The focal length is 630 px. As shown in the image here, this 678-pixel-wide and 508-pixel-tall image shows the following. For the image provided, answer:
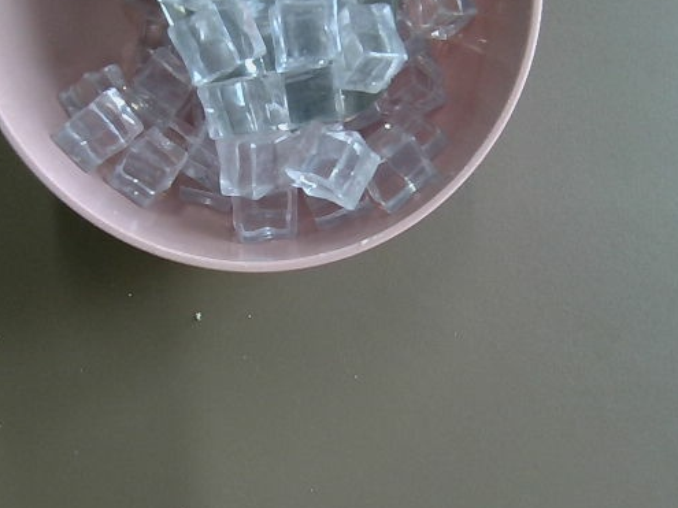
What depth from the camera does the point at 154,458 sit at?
30.9 cm

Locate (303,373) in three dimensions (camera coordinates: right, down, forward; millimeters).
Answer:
(-18, 60, 316)

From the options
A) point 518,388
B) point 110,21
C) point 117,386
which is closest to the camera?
point 110,21

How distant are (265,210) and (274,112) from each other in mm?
42

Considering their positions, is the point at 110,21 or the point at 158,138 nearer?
the point at 158,138

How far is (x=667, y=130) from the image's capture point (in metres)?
0.33

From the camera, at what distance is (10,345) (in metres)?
0.30

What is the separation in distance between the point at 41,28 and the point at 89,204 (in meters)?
0.09

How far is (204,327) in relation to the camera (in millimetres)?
311

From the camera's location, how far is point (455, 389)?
32.4 cm

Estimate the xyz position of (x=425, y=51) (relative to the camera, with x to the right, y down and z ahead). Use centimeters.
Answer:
(3.7, -8.7, 27.8)

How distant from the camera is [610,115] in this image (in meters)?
0.33

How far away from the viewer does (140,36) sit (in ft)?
0.95

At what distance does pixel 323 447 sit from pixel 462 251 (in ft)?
0.40

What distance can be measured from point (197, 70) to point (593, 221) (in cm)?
21.4

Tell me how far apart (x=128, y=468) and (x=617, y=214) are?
0.28 metres

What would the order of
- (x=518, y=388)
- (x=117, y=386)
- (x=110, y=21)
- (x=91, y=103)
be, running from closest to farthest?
(x=91, y=103) < (x=110, y=21) < (x=117, y=386) < (x=518, y=388)

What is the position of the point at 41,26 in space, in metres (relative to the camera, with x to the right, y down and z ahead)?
(-0.118, -0.090, 0.248)

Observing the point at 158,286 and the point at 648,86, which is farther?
the point at 648,86

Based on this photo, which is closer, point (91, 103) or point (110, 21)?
point (91, 103)

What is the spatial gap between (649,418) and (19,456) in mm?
320

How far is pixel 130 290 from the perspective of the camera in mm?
307

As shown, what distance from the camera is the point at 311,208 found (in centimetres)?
26.3
